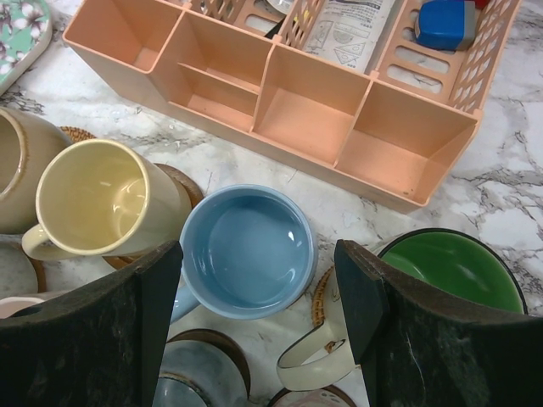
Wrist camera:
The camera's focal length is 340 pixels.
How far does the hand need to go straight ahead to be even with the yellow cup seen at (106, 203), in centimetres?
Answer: 11.2 cm.
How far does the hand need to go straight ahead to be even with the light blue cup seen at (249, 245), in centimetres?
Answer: 8.5 cm.
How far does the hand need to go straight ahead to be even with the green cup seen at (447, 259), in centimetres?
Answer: 3.7 cm.
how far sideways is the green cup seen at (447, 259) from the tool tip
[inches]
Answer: It comes to 5.2 in to the right.
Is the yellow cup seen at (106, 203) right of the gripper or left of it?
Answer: Hmm, left.
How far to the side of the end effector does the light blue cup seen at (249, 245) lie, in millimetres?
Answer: Looks like 13 mm to the left.
